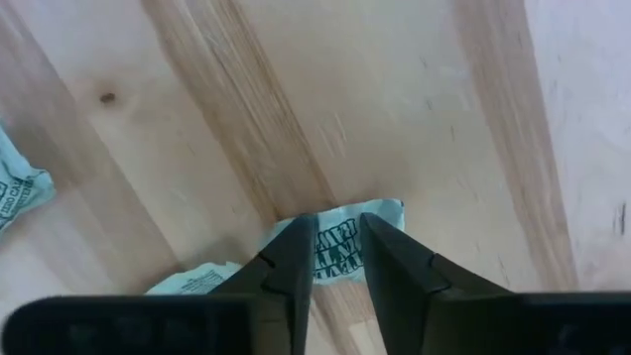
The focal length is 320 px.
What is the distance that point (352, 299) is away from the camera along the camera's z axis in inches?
4.74

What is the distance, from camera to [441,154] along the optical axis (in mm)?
103

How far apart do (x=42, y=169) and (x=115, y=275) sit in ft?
0.139

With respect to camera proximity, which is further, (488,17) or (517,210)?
(517,210)

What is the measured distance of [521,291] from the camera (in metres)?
0.121

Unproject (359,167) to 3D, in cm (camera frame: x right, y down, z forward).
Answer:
(1.4, -0.3, 10.3)

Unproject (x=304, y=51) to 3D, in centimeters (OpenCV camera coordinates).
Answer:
(-0.3, -3.6, 9.1)

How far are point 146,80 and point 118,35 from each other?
0.014 meters

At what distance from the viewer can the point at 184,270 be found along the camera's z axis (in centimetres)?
11.4

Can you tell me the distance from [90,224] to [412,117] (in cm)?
11.1

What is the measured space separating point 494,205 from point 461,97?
0.039 meters

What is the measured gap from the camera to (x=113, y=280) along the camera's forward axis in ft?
0.375

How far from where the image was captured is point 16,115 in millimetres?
95

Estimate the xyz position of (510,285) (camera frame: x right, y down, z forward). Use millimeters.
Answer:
(73, 40, 120)

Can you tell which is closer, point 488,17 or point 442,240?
point 488,17

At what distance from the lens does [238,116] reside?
97mm

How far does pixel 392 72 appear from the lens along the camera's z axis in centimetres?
9.4

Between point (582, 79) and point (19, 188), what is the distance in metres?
0.170

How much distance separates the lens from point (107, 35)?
88mm

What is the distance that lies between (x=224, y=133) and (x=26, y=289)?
3.71 inches

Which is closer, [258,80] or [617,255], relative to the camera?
[258,80]
